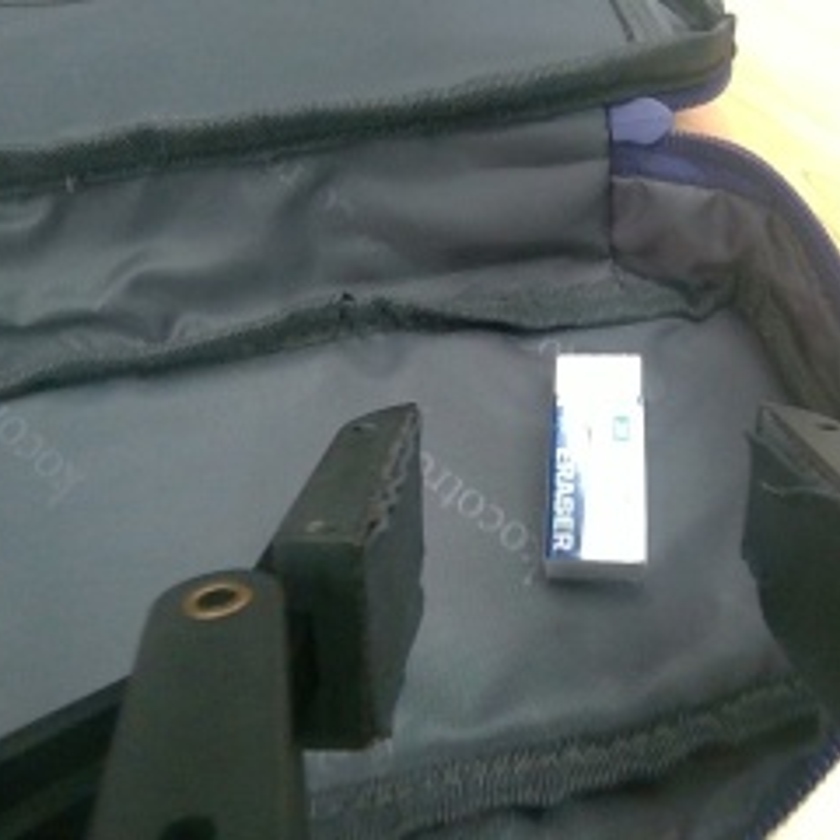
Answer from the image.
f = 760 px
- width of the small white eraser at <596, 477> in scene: 17 mm
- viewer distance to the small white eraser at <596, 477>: 139 mm
